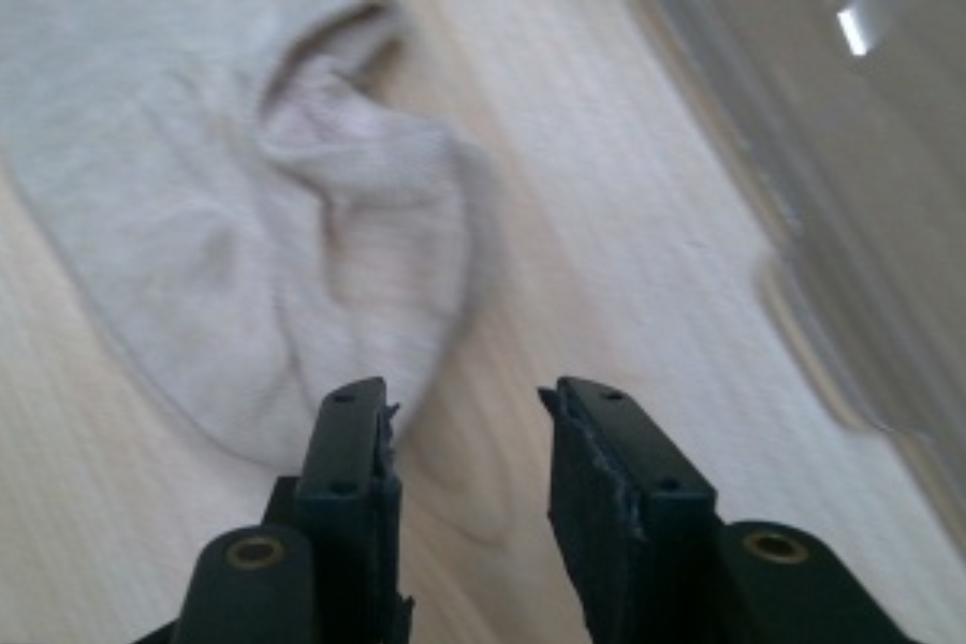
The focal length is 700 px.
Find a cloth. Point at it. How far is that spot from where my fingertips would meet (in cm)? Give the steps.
Where the fingertips would meet: at (465, 440), depth ≈ 11.2 cm
Cloth: at (259, 207), depth ≈ 14.5 cm
Ahead = object depth − fingertip depth = 14.5 − 11.2 = 3.3 cm
Right of the fingertips ≈ -4.0 cm
Down from the fingertips ≈ -4.6 cm
Distance = √(ahead² + right² + down²) = √(3.3² + (-4.0)² + (-4.6)²) = 6.9 cm
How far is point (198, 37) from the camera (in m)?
0.149
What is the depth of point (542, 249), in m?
0.143
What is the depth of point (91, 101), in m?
0.148
